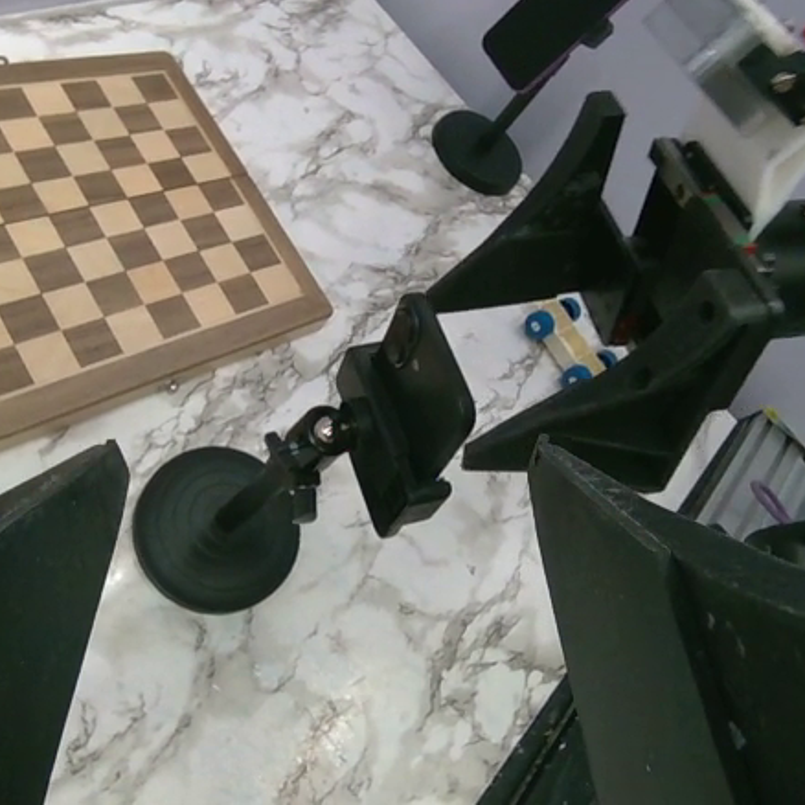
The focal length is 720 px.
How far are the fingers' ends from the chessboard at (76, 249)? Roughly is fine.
~17 inches
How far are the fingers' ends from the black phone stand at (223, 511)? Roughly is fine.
~13 inches
